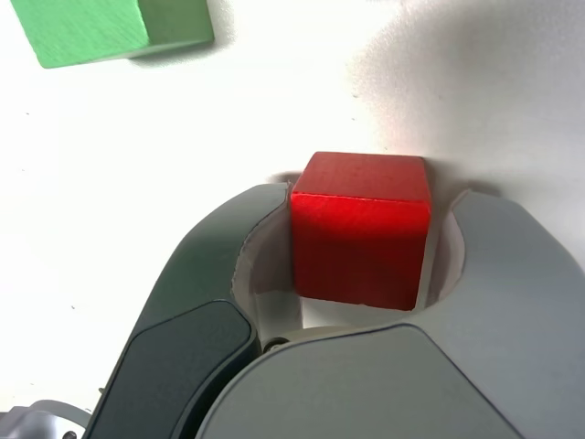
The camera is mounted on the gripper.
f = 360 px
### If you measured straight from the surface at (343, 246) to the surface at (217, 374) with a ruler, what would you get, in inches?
2.2 inches

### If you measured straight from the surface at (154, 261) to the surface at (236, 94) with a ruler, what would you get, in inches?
4.1 inches

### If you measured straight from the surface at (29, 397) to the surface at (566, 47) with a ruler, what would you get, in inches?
16.9 inches

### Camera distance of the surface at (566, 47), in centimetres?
10.5 centimetres

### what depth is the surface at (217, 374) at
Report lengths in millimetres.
63 millimetres

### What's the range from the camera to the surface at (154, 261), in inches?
7.5 inches

